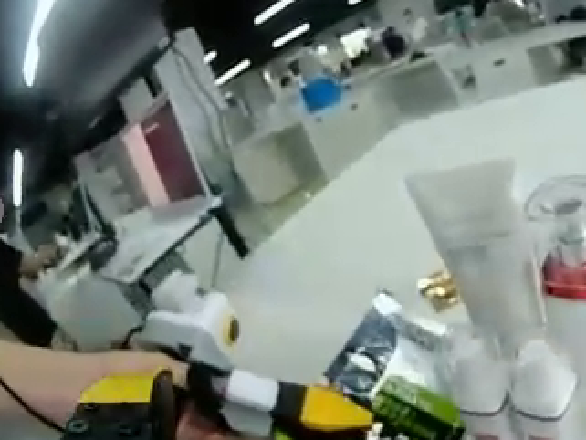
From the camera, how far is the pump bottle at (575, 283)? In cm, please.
About 14.0 cm.

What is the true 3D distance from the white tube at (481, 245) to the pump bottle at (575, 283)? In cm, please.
About 5.4 cm.

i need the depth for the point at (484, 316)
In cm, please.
About 20.0 cm.

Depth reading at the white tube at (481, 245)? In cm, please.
About 18.0 cm.

